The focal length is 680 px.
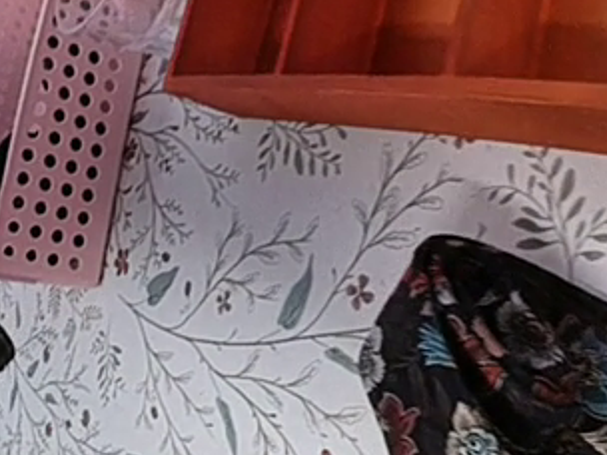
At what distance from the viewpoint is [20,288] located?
0.532m

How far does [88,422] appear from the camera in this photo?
0.408 meters

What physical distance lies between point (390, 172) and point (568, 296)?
0.318 ft

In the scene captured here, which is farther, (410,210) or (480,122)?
(410,210)

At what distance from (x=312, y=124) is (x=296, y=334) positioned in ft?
0.319

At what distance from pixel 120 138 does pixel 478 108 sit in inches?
11.42

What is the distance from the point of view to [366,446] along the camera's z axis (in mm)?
256

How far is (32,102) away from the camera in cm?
38.6

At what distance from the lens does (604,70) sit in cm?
21.4

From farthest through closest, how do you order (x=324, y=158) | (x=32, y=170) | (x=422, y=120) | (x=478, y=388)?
(x=32, y=170) → (x=324, y=158) → (x=422, y=120) → (x=478, y=388)

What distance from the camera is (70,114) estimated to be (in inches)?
16.04

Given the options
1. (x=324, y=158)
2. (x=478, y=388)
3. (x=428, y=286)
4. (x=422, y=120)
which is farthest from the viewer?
(x=324, y=158)

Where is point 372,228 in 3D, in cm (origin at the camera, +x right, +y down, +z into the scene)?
(2.8, 0.0, 27.9)

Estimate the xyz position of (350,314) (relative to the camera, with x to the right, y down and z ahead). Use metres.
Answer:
(0.019, 0.035, 0.278)

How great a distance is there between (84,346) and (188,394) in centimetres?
12.5

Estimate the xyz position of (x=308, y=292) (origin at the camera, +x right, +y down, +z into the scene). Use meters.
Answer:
(0.002, 0.028, 0.298)

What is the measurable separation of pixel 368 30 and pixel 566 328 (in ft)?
0.515

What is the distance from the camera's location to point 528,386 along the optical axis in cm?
17.3

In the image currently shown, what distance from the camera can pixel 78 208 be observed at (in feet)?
1.357

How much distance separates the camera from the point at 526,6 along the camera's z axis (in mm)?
226

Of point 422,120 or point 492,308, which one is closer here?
point 492,308

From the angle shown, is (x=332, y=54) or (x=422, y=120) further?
(x=332, y=54)

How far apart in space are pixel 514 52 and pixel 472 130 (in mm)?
32
